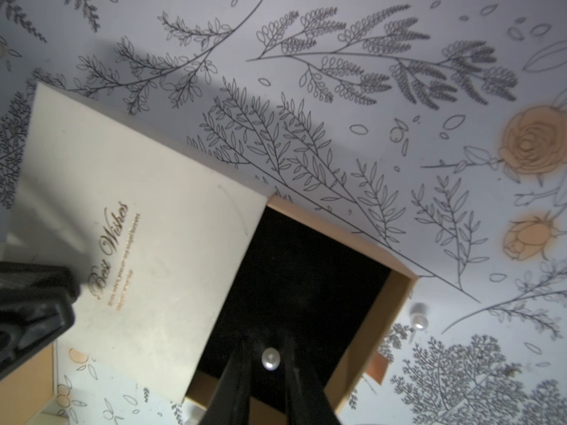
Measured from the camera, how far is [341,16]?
106 mm

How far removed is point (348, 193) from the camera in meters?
0.12

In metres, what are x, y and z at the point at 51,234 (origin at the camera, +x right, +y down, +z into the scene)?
(-0.094, 0.008, 0.089)

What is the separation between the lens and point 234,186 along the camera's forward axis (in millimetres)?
83

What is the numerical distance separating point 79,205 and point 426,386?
0.18 meters

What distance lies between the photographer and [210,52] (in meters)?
0.11

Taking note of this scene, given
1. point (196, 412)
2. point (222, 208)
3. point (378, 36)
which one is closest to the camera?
point (222, 208)

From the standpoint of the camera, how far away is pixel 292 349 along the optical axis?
0.10 m

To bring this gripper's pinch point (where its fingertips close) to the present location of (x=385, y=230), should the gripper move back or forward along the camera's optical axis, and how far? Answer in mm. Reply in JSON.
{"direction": "forward", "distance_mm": 24}

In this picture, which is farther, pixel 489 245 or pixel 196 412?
pixel 196 412

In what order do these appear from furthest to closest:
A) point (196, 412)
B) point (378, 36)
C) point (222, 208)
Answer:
point (196, 412), point (378, 36), point (222, 208)

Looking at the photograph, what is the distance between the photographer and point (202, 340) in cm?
9.4

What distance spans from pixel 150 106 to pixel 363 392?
179 mm

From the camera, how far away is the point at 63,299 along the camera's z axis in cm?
7.5

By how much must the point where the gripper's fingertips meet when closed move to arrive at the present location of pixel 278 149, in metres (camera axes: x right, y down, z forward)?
(0.004, -0.079, 0.021)

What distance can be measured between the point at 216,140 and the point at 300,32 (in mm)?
58

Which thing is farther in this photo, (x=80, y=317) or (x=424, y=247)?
(x=424, y=247)

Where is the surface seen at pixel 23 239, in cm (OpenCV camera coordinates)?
(-10.7, 1.0, 8.9)

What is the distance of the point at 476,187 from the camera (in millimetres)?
114

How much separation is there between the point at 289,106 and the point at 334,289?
81 millimetres

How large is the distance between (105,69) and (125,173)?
0.07m

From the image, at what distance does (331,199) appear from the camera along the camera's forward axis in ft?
0.39

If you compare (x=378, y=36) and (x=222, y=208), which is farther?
(x=378, y=36)

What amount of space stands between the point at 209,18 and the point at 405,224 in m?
0.13

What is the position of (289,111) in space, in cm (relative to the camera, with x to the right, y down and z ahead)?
(0.2, -4.4, 11.2)

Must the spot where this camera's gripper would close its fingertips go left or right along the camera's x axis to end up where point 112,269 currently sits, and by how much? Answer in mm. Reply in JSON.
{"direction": "left", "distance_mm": 62}

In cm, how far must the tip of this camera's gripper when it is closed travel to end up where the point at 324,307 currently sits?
3.2
